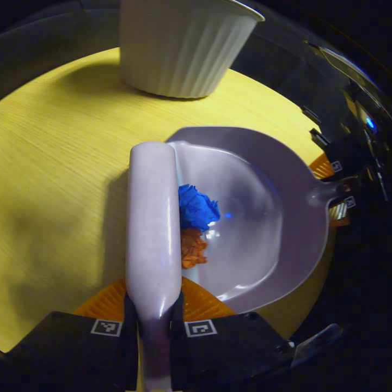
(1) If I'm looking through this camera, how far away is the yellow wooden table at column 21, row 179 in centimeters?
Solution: 13.9 centimetres
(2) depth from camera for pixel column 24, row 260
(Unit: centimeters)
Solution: 11.4 centimetres
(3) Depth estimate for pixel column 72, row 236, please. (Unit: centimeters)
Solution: 14.5 centimetres
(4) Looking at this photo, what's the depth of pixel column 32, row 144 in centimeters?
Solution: 15.8 centimetres
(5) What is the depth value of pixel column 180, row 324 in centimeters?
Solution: 6.5 centimetres
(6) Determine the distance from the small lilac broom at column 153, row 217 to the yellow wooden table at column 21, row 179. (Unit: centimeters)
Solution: 20.0 centimetres
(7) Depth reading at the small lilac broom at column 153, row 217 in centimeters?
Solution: 11.2 centimetres
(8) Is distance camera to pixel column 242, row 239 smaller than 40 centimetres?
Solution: yes
